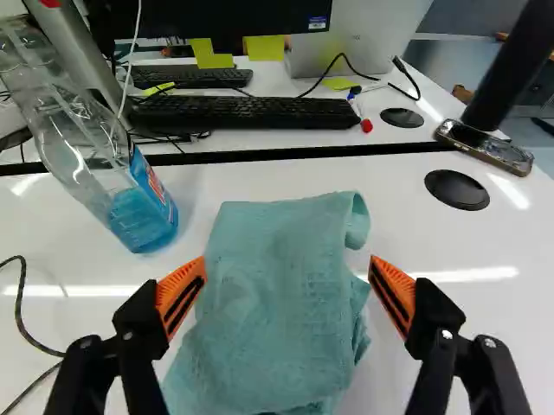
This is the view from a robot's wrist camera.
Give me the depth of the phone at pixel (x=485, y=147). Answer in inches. Approx. 14.5 inches.
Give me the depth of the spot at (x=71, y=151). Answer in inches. Approx. 6.2 inches.
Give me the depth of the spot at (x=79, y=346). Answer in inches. Approx. 3.8 inches.
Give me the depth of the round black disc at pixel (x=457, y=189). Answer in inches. Approx. 12.3 inches.
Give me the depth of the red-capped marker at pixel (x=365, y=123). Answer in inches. Approx. 16.3 inches.
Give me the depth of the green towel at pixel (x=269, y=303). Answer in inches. Approx. 6.6 inches.
